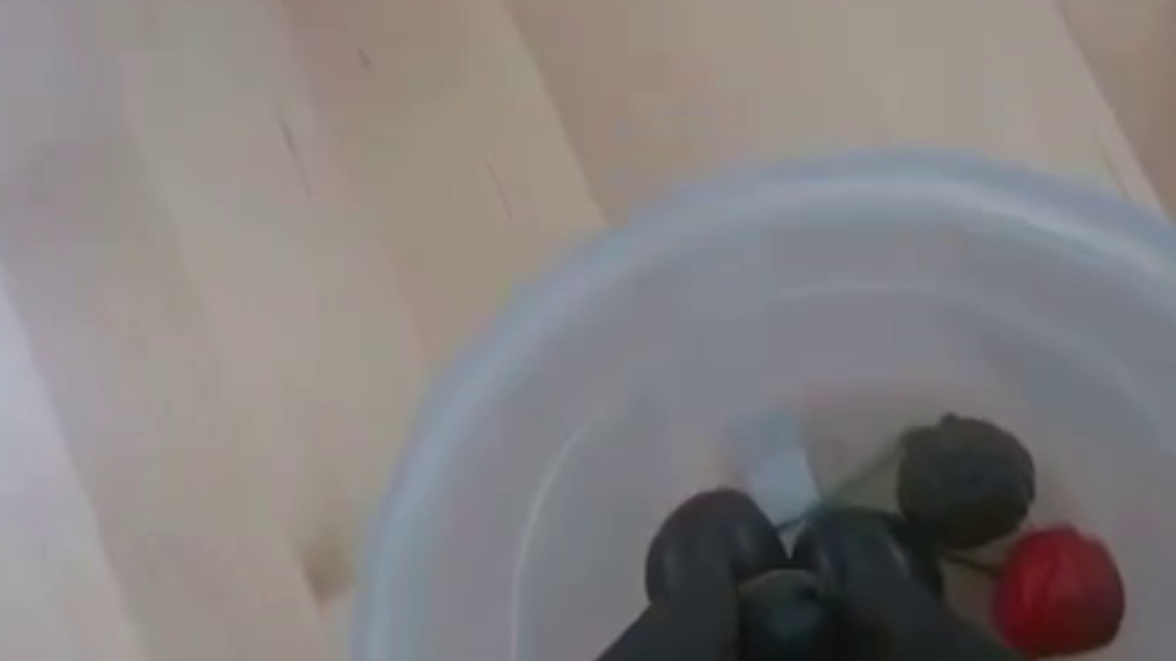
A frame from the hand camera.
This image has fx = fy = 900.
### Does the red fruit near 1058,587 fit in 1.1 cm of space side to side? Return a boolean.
false

